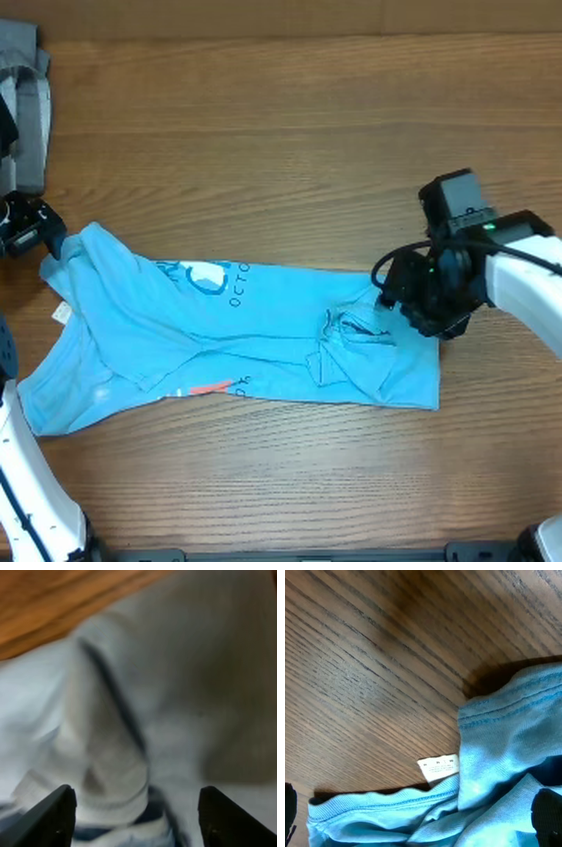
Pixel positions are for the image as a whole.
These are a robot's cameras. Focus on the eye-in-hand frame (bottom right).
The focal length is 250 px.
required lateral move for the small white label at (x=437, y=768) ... right
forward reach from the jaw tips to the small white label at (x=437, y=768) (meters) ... 0.059
